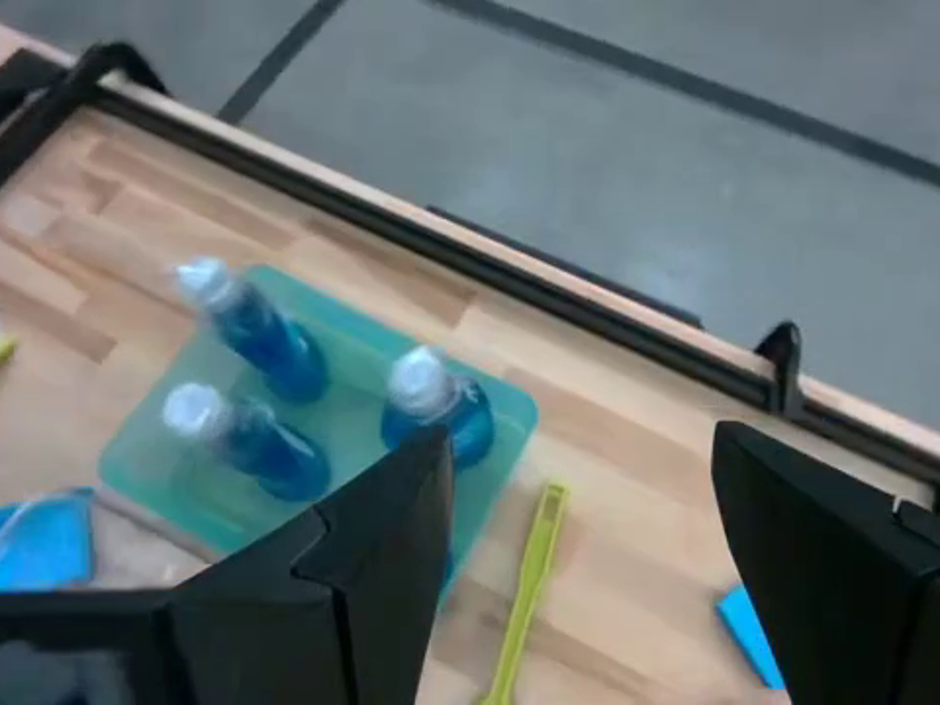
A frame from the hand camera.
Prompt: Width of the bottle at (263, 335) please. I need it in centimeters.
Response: about 3.6 cm

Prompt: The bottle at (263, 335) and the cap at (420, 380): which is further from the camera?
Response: the bottle

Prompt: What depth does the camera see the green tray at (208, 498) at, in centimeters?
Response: about 48.3 cm

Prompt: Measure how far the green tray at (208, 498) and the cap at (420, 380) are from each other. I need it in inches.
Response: about 10.0 in

